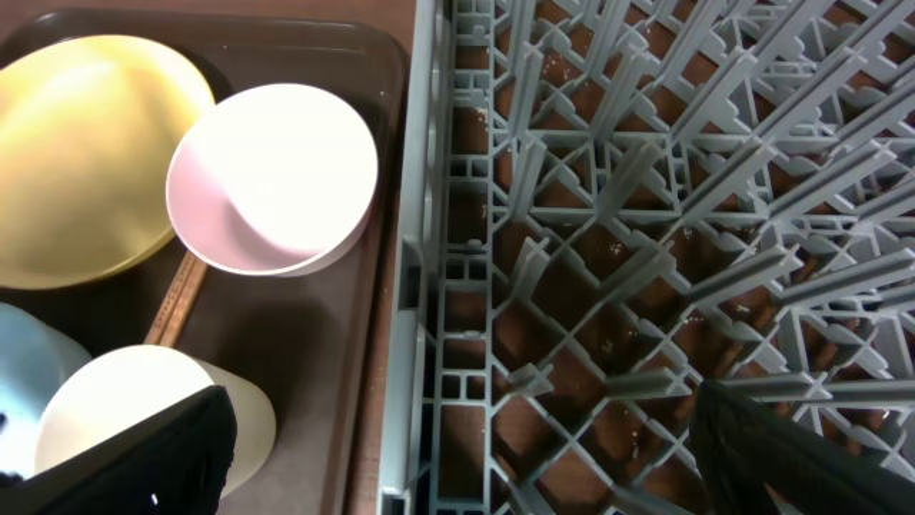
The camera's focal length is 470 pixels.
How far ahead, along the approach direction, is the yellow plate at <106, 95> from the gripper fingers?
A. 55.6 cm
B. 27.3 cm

B. 27.3 cm

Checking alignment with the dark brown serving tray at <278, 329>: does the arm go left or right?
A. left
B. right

A. left

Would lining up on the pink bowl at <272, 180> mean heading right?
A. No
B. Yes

A. No

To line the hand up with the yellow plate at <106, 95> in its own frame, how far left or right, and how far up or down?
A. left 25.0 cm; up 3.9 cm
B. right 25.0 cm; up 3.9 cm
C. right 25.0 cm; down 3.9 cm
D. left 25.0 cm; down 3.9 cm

A. left 25.0 cm; up 3.9 cm

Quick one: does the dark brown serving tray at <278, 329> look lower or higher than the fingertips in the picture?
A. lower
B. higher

B. higher

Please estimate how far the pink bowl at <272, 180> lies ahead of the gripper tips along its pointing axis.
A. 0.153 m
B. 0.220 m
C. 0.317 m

B. 0.220 m

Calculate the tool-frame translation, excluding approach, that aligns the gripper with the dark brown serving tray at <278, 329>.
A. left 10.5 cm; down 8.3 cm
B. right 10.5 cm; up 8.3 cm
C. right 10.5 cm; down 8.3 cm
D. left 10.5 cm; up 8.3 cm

A. left 10.5 cm; down 8.3 cm

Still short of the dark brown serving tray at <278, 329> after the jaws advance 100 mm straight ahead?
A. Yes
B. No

A. Yes

